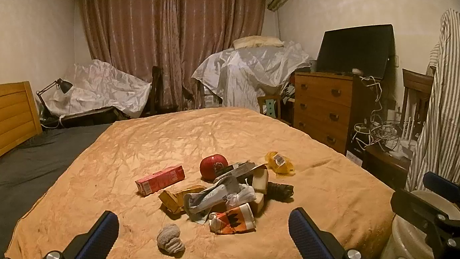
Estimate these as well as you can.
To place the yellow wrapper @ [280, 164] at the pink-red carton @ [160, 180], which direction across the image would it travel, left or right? left
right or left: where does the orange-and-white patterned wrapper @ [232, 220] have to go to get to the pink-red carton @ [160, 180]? left
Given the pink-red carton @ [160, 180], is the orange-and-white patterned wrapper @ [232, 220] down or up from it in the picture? down
